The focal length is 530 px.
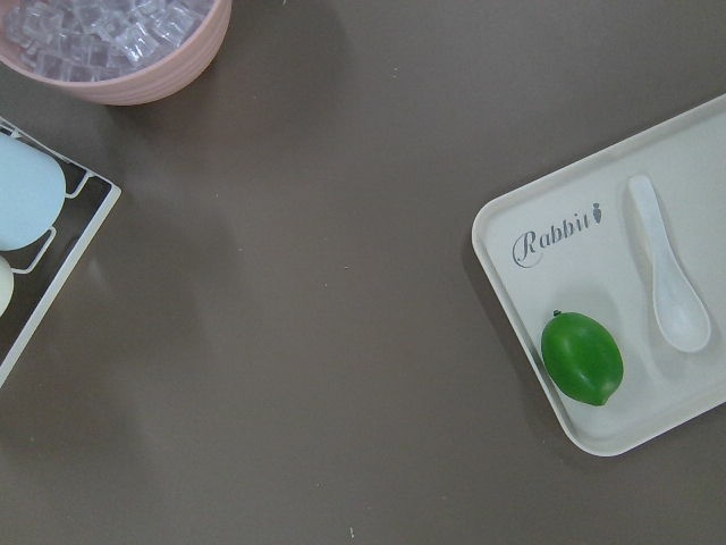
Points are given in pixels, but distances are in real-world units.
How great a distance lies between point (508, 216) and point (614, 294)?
106 millimetres

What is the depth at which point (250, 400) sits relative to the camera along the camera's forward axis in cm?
42.0

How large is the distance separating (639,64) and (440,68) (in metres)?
0.177

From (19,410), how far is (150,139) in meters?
0.246

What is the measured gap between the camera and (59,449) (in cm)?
41.5

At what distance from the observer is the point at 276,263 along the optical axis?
0.438 meters

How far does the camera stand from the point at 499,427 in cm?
41.6

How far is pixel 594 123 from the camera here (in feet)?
1.504

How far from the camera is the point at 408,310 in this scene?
432 mm

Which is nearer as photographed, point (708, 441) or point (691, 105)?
point (708, 441)

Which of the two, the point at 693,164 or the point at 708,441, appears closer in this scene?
the point at 708,441

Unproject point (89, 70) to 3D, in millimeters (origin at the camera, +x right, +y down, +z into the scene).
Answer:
(-208, -155, 399)

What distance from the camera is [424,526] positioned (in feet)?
1.327

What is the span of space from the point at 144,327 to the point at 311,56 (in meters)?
0.274

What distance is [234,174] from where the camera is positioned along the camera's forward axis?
45.2 centimetres

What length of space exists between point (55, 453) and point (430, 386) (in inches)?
11.85

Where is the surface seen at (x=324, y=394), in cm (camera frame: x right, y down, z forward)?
(-3.1, 9.5, 42.1)

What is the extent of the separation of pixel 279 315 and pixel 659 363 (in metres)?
0.309

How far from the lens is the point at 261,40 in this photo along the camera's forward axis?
1.549ft

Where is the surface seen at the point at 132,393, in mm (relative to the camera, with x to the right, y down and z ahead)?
(-185, 94, 422)
